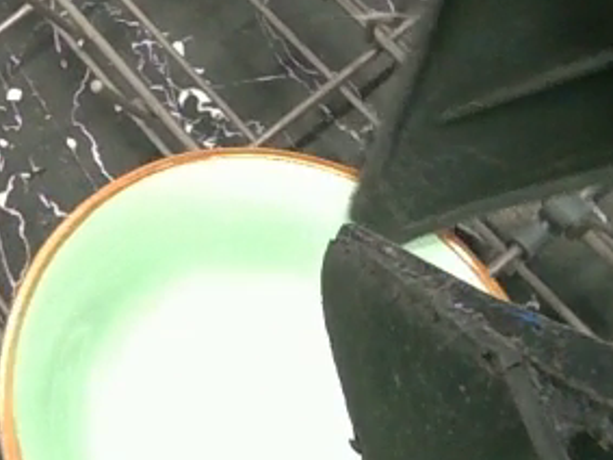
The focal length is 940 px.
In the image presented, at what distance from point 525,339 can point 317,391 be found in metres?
0.147

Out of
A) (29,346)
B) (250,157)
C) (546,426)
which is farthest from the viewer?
(250,157)

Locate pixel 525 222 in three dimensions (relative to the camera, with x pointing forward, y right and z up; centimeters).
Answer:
(39.9, 8.1, 0.4)

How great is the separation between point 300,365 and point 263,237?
0.111ft

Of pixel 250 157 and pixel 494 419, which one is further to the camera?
pixel 250 157

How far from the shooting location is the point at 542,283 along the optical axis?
1.211 ft

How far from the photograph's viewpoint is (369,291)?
0.137 m

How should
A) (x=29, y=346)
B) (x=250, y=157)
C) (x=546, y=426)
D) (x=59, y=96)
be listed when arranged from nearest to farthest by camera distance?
(x=546, y=426), (x=29, y=346), (x=250, y=157), (x=59, y=96)

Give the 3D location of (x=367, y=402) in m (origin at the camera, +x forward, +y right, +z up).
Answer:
(0.138, 0.007, -0.023)

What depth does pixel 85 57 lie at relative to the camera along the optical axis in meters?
0.402

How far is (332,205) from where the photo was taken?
0.241 m

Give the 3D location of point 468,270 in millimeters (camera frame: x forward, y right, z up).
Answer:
(238, 36, -9)

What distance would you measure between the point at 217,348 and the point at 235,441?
0.023 meters

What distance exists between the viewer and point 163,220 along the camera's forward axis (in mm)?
232

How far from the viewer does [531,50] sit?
0.207 m

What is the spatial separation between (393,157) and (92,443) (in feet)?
0.318

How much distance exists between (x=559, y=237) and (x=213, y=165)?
0.683 ft

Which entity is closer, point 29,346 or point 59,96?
point 29,346

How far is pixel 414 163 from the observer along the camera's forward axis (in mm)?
228

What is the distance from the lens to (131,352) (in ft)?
0.777

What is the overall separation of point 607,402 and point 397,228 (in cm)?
14.8

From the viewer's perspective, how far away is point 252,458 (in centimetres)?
24.0

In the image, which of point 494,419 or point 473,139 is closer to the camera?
point 494,419
